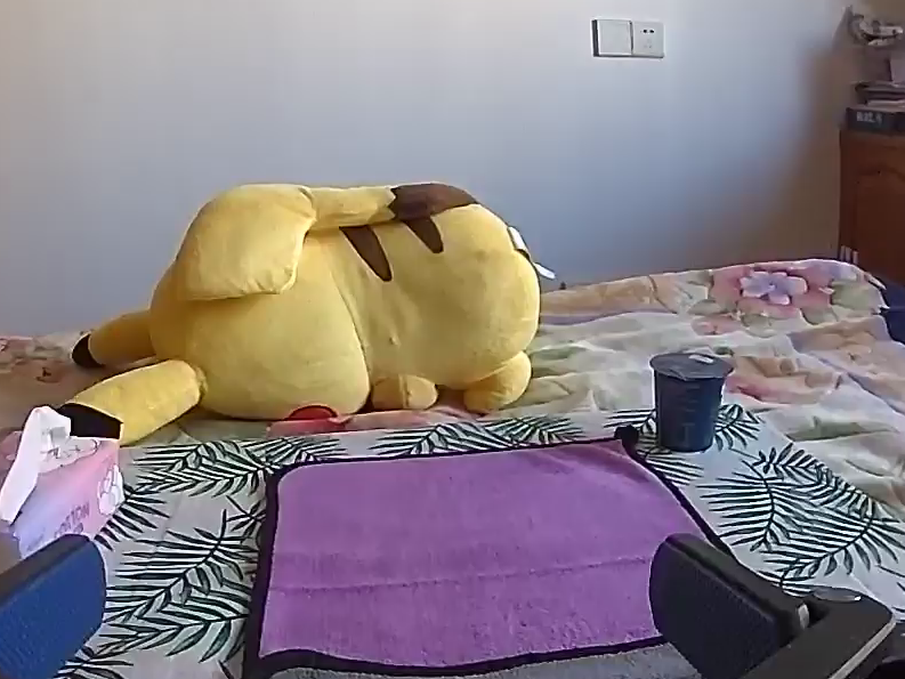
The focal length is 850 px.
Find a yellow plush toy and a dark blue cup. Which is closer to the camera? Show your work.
Yellow plush toy: at (365, 309), depth ≈ 81.8 cm
Dark blue cup: at (691, 401), depth ≈ 64.3 cm
Comparison: 64.3 < 81.8
Answer: dark blue cup
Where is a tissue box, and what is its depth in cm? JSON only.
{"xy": [63, 498], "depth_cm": 50.1}
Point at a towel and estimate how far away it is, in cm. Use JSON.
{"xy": [468, 560], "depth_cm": 50.5}
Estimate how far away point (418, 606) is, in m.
0.458
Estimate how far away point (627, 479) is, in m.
0.600
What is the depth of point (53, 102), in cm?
169.5
